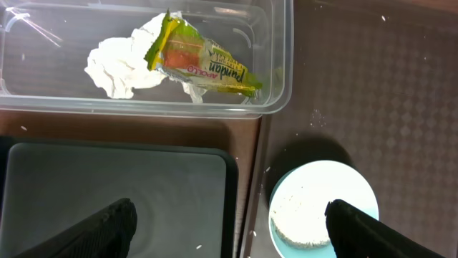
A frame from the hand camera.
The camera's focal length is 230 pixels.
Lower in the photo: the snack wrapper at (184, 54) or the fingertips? The fingertips.
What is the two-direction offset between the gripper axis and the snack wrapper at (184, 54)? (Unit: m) 0.044m left, 0.038m up.
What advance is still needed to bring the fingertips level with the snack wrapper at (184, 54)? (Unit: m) 0.163m.
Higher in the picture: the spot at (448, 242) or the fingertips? The fingertips.
